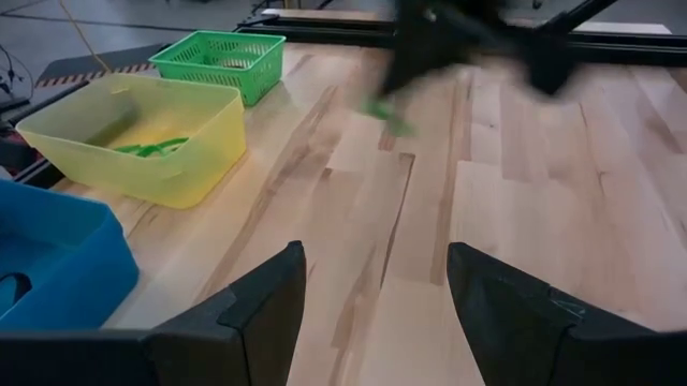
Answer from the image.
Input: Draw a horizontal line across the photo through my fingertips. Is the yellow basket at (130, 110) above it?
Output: yes
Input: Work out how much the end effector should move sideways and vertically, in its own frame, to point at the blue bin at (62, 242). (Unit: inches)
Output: left by 10.0 in, then down by 3.3 in
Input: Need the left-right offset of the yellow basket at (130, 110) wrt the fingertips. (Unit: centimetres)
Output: left by 27.6 cm
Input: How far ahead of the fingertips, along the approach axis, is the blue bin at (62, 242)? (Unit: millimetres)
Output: about 166 mm
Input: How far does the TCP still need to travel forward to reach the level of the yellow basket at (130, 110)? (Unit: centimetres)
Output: about 33.5 cm
